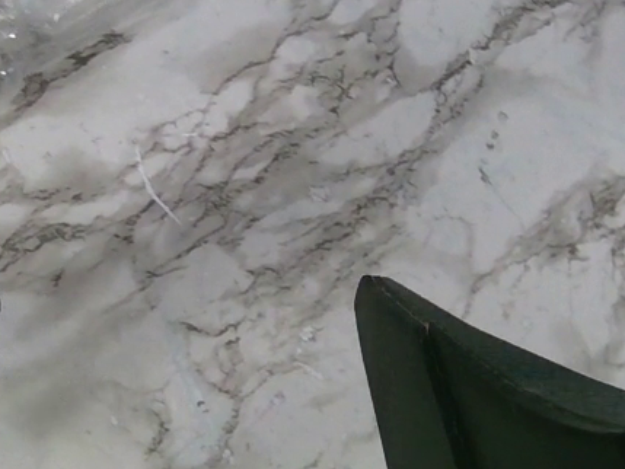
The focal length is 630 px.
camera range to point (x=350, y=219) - 0.32 meters
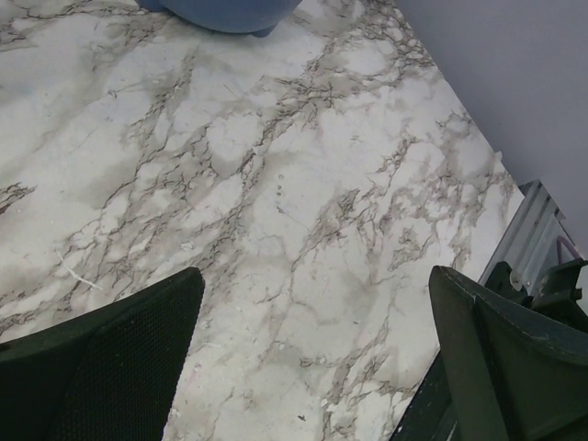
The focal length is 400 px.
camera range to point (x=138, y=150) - 0.36 meters
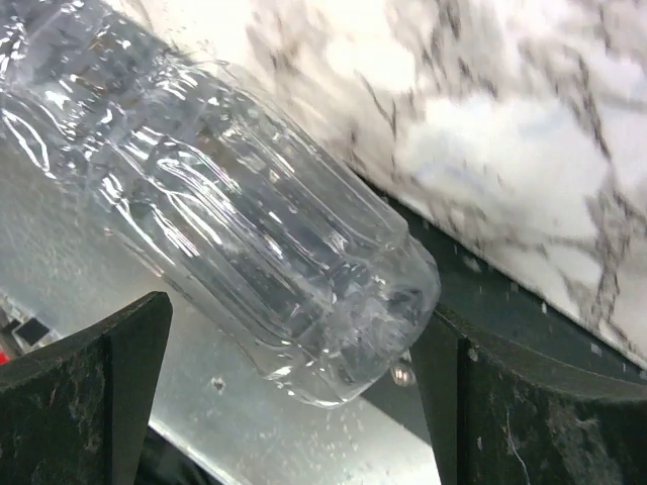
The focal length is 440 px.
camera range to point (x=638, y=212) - 0.11 meters
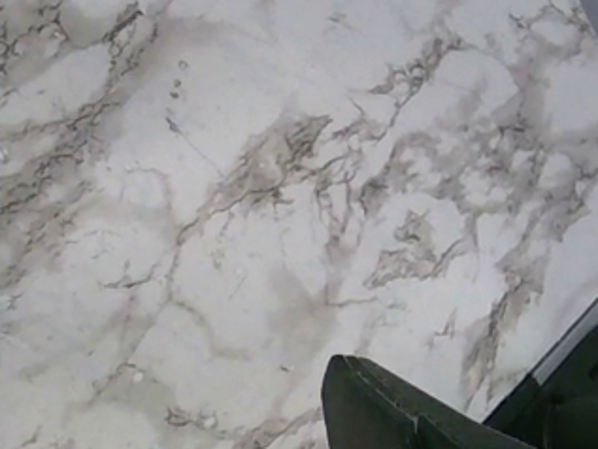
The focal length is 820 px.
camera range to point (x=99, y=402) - 0.37 meters
